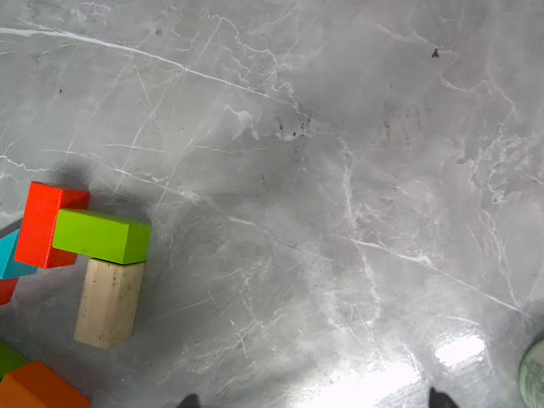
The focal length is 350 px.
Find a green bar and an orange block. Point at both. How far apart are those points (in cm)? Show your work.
Green bar: pixel (101, 236), depth ≈ 26.9 cm
Orange block: pixel (35, 400), depth ≈ 27.7 cm
Difference across the image ≈ 13.5 cm
Depth difference = 27.7 - 26.9 = 0.8 cm
Straight-line distance = √(difference across the image² + depth difference²) = √(13.5² + 0.8²) = 13.5 cm
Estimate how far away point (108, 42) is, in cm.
30.4
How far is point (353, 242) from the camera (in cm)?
27.1
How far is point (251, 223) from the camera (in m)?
0.283
